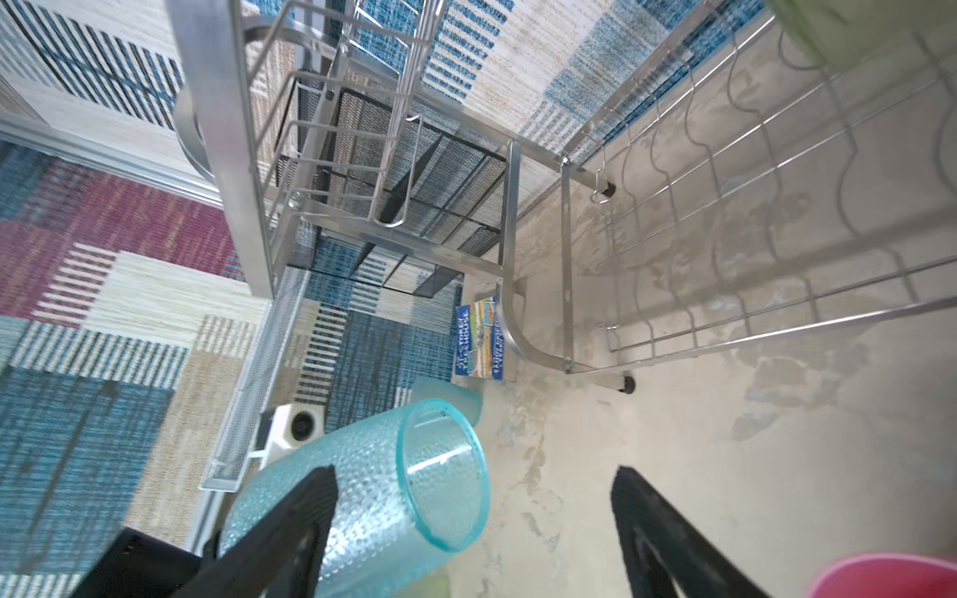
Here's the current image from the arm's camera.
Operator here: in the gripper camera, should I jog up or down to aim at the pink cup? Down, toward the pink cup.
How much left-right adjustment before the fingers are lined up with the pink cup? From here, 13.7 cm right.
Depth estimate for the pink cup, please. Looks like 11.9 cm.
